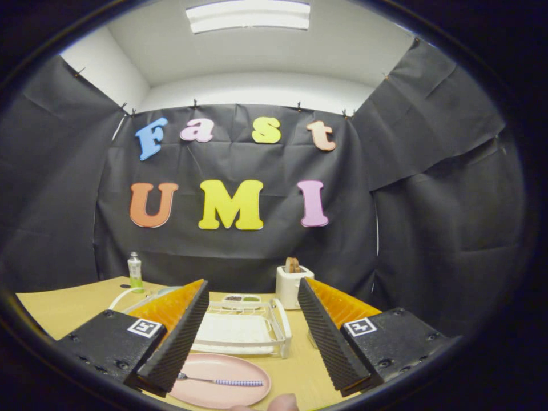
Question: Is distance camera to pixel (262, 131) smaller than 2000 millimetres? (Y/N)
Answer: Y.

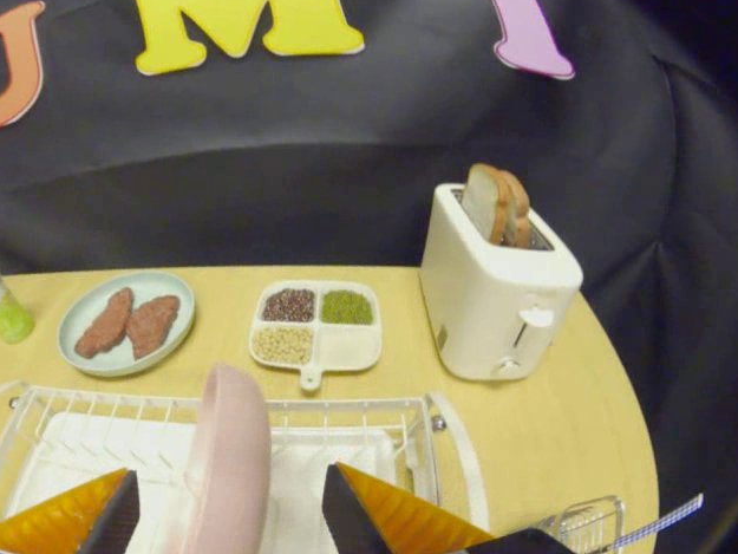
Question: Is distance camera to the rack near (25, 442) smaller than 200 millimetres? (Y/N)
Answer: N.

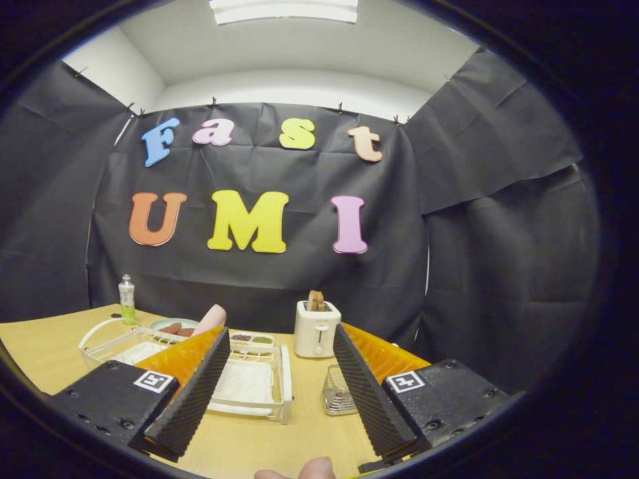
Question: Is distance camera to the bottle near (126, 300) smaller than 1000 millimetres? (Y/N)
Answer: Y.

